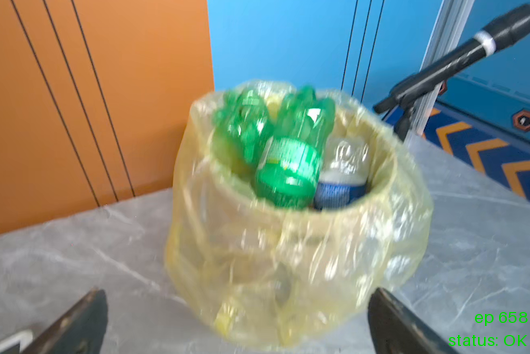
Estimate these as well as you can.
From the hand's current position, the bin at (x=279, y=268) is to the right.
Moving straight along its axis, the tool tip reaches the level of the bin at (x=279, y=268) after 2.9 inches.
